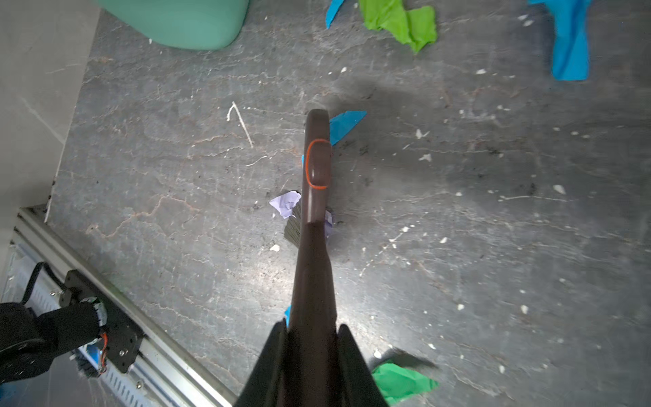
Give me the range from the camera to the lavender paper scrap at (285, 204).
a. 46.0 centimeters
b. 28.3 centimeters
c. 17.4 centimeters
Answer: b. 28.3 centimeters
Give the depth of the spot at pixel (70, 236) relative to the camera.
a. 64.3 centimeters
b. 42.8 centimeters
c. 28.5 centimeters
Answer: b. 42.8 centimeters
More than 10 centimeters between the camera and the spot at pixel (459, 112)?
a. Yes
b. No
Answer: a. Yes
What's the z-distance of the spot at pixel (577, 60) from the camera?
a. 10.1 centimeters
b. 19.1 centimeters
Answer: b. 19.1 centimeters
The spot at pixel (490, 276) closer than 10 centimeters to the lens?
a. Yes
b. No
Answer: b. No
